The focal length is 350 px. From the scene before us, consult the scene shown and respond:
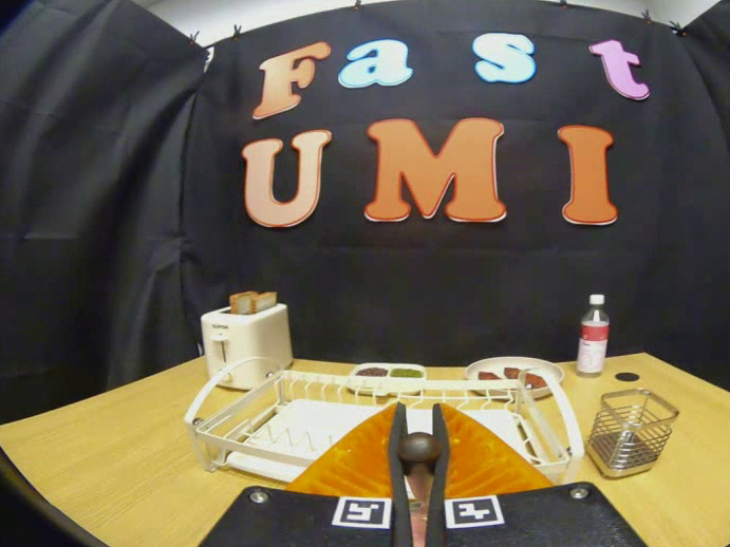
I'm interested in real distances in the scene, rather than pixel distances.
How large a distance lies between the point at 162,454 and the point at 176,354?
2.177 feet

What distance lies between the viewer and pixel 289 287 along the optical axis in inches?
36.29

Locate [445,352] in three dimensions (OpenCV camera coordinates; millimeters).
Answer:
(192, 223, 810)

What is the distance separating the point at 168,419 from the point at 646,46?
159.2cm

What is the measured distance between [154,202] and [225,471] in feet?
2.905

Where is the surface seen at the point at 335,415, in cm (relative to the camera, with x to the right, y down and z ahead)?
(-5.0, 24.2, 47.6)

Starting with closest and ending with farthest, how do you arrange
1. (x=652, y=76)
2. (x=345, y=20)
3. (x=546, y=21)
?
1. (x=652, y=76)
2. (x=546, y=21)
3. (x=345, y=20)

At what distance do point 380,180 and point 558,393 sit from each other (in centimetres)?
70.3

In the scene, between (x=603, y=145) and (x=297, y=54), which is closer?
(x=603, y=145)

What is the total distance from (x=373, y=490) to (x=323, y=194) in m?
0.862

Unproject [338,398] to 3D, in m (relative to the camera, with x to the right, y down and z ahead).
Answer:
(-0.050, 0.240, 0.546)

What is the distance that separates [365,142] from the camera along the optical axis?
0.841 m

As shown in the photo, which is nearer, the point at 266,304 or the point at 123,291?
the point at 266,304

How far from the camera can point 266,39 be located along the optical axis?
927mm

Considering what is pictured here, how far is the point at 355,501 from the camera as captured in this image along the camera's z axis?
7.0cm

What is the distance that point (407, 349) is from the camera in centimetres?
83.7

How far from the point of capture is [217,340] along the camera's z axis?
0.554 meters

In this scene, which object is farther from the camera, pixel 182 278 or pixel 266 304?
pixel 182 278

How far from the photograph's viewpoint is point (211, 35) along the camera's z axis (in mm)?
982

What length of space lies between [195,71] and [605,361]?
1.606m

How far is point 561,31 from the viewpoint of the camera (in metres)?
0.657

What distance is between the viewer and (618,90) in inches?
24.75

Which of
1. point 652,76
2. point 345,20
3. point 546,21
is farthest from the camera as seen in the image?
point 345,20
